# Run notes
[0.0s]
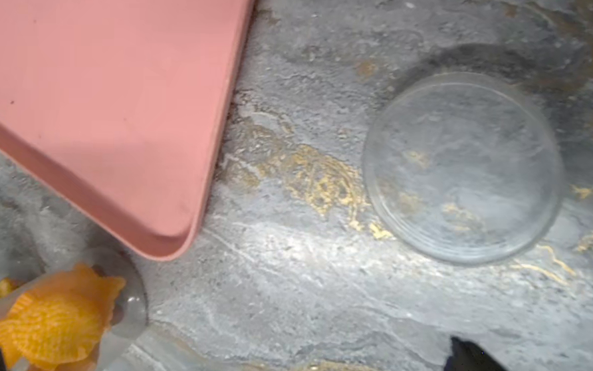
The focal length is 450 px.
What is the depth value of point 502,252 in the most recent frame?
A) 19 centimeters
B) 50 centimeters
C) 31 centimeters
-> A
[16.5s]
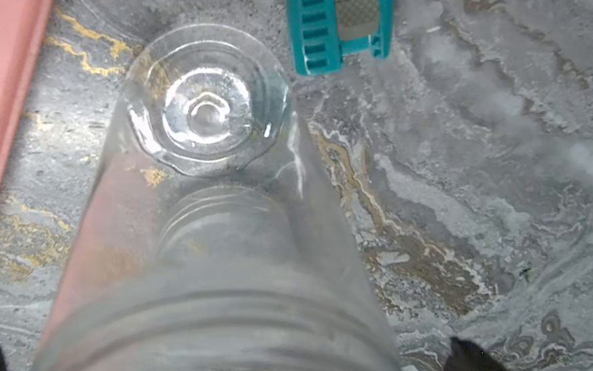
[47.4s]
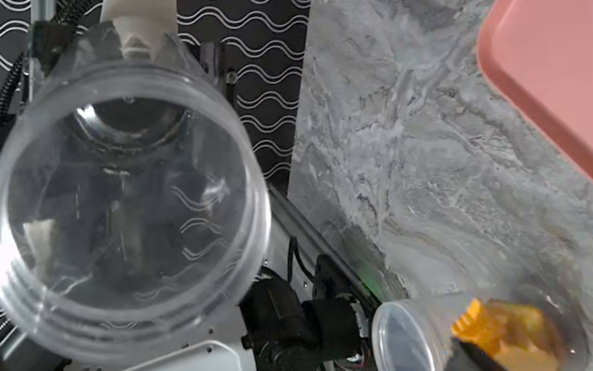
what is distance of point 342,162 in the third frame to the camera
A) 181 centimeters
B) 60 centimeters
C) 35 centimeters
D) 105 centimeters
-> B
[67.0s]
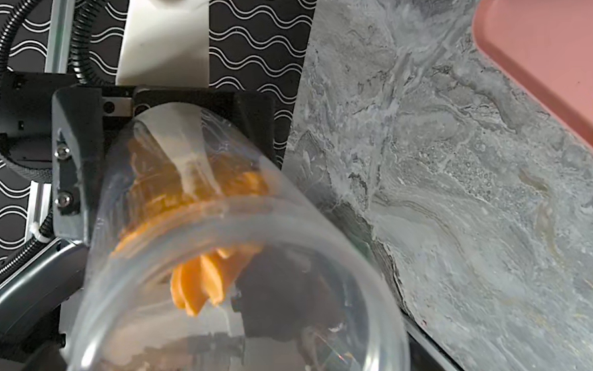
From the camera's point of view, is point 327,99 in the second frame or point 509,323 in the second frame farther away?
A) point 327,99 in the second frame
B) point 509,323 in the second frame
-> B
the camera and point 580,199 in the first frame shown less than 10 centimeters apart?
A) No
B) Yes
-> A
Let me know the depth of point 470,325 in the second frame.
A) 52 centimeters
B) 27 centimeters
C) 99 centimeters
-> B
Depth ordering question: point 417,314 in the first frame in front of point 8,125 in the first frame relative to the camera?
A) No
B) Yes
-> B
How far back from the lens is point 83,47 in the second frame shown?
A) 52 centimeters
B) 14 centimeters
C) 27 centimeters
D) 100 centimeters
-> B
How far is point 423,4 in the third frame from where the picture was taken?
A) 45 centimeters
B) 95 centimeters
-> A
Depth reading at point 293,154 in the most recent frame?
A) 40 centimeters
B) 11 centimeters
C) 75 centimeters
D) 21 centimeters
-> C
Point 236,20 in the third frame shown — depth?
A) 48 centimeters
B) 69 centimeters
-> B
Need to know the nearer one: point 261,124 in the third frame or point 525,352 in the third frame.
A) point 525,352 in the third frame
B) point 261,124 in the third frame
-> A
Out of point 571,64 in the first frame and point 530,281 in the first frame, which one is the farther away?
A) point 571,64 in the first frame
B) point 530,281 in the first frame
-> B
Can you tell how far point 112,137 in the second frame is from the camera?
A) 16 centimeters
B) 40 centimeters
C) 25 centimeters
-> A
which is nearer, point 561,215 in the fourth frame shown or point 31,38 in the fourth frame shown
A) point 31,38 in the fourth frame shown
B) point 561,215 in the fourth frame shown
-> B
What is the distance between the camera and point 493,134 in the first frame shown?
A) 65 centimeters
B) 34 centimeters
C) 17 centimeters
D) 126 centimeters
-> C
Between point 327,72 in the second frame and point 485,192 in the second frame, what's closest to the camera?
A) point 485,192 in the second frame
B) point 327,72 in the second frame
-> B
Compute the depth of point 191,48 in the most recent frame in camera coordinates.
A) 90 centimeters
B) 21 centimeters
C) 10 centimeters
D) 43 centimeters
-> B
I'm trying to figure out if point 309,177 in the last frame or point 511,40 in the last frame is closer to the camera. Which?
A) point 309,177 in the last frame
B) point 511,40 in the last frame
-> B
